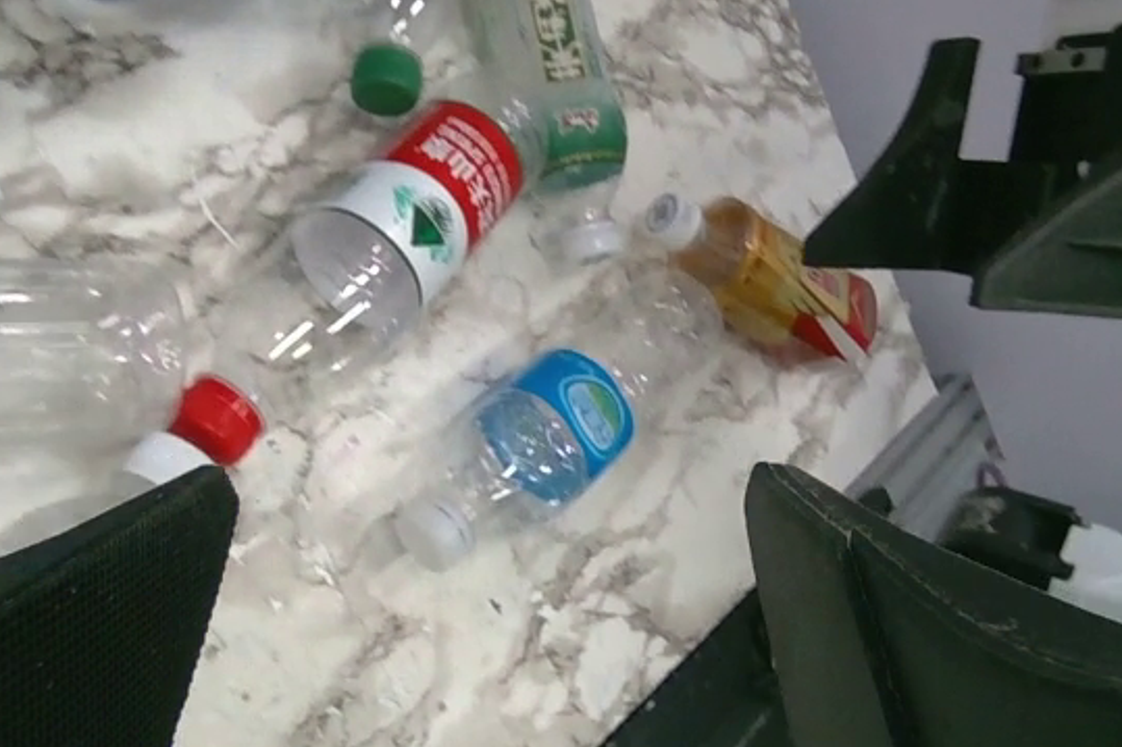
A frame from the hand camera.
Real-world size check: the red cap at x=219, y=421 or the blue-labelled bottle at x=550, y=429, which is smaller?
red cap
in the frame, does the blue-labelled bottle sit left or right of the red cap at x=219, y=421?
right
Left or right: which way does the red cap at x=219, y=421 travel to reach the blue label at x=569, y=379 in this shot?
right
